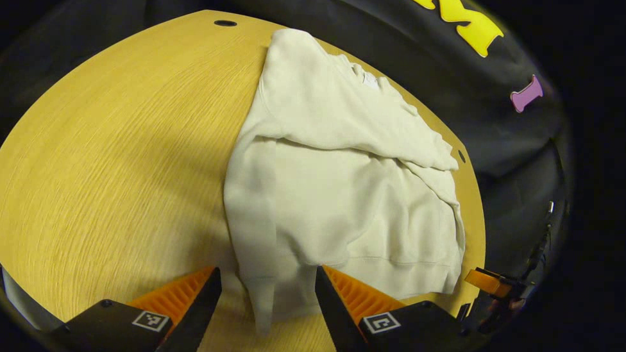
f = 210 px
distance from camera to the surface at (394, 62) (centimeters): 50
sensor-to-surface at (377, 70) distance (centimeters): 54
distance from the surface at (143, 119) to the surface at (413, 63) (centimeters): 68
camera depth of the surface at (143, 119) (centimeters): 14
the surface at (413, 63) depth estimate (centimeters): 48
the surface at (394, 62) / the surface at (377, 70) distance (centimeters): 7
